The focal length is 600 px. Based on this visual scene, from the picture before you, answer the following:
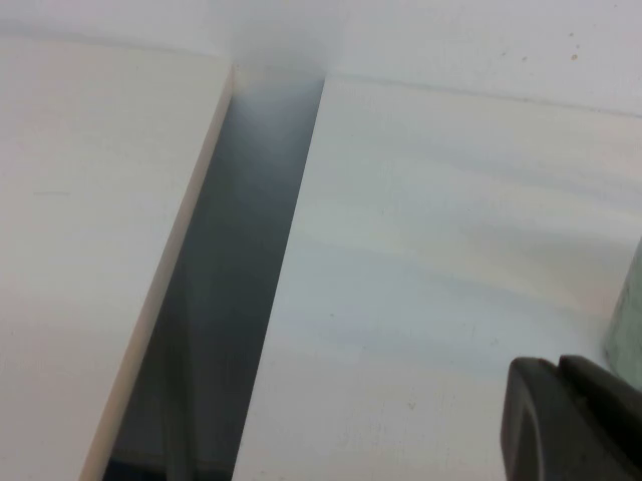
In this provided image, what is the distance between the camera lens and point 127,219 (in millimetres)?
415

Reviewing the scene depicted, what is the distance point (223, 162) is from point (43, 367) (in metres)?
0.412

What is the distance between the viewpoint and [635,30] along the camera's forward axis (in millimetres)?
550

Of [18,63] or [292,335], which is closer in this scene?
[292,335]

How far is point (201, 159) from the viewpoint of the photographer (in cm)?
49.1

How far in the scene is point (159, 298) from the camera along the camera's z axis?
1.243 ft

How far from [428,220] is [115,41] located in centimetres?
39.2

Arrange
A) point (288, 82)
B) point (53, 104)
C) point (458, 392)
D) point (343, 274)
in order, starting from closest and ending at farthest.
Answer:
point (458, 392)
point (343, 274)
point (53, 104)
point (288, 82)

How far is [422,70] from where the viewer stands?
1.971 ft

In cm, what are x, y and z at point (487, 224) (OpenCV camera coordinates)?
(12.3, -1.7, 44.1)

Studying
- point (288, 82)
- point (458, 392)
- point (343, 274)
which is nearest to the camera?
point (458, 392)

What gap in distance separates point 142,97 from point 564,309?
39.8 centimetres

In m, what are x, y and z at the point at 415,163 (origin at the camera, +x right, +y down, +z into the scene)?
(0.082, -0.070, 0.501)

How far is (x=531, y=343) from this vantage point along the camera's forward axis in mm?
354

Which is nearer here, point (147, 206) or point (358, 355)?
point (358, 355)

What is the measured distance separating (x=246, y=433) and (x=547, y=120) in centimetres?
43.5

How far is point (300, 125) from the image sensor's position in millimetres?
653

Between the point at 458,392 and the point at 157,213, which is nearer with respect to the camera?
the point at 458,392

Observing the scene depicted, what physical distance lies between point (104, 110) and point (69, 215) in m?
0.152

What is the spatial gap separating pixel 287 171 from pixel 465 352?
393 millimetres

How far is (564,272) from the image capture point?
40.7cm

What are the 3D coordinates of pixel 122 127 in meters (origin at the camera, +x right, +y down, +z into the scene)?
(-0.162, -0.101, 0.509)

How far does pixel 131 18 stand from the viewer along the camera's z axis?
60.8 centimetres
